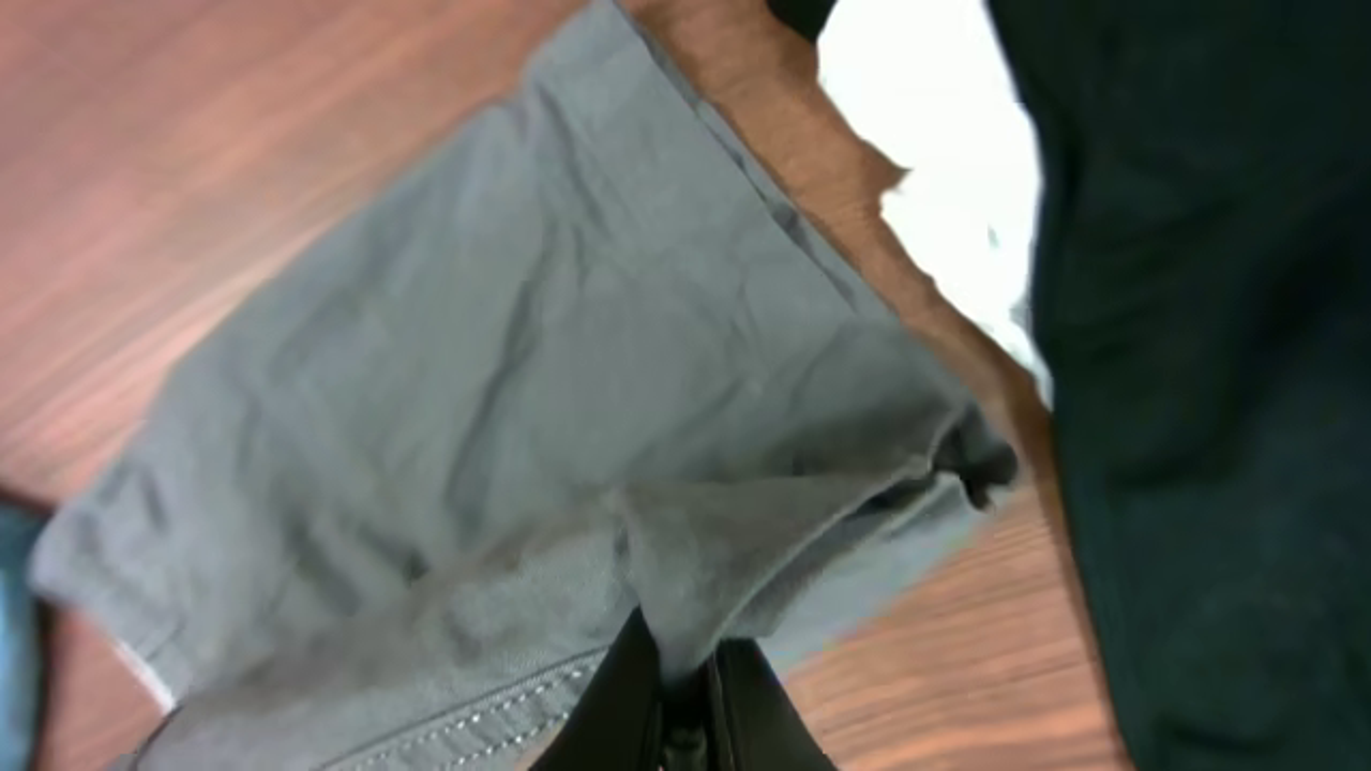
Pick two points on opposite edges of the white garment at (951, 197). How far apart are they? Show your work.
True size ≈ 6.4 cm
Edges: (887, 223), (1038, 163)
Size in the image = √((1038 − 887)² + (223 − 163)²) = 162 px
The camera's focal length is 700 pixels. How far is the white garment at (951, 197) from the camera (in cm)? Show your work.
Distance from the camera = focal length × true size / size in the image = 700 × 6.4 / 162 = 27.7 cm
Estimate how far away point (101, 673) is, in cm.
45.7
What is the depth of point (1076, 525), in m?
0.31
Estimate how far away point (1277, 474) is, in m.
0.29
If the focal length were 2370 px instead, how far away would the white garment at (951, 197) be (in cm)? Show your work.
Distance from the camera = focal length × true size / size in the image = 2370 × 6.4 / 162 = 93.6 cm
